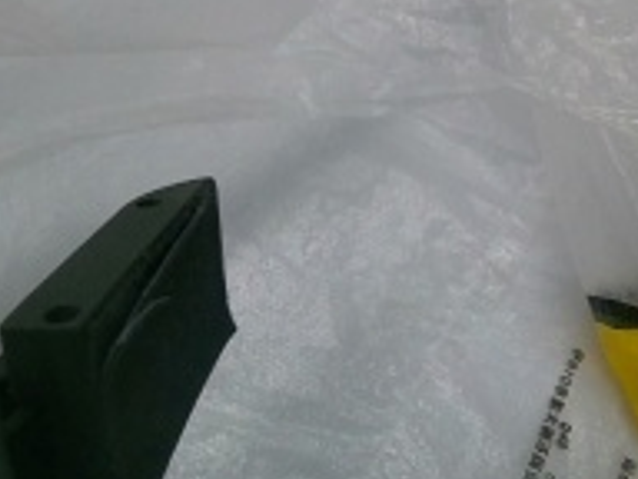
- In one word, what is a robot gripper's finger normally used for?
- Grasping
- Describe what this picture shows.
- A blurry close-up shows a crinkled, translucent whitish plastic sheet with some dark printing on it, a dark part with two holes on the left, and a bit of something yellow and black at the right edge.
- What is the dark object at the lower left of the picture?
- Probably part of the gripper
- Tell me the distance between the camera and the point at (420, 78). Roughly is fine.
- 21 centimetres
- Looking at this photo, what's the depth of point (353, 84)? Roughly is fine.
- 21 centimetres
